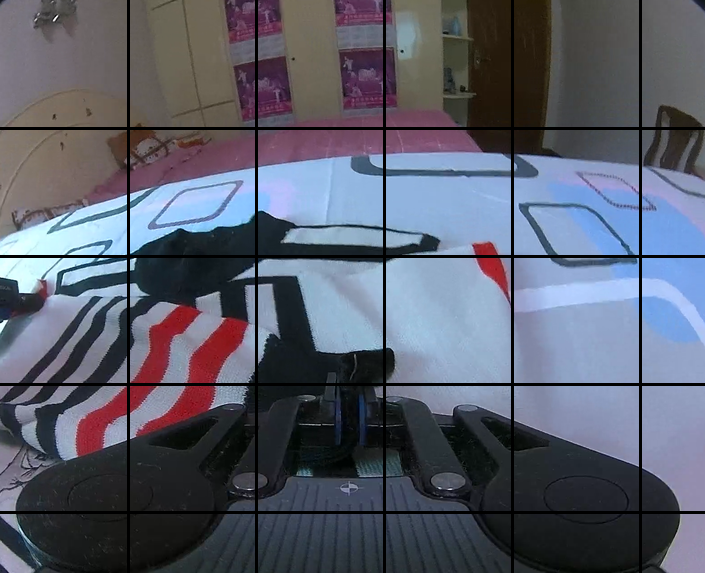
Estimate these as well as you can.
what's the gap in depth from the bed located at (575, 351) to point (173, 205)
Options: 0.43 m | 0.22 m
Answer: 0.22 m
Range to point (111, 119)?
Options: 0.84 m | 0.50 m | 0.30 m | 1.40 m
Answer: 1.40 m
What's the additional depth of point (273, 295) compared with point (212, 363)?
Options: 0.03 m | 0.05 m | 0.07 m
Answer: 0.05 m
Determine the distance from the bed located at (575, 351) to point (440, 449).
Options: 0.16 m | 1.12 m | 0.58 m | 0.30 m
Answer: 0.16 m
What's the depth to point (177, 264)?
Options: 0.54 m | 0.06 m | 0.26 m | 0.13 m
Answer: 0.26 m
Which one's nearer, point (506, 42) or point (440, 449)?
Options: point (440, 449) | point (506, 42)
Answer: point (440, 449)
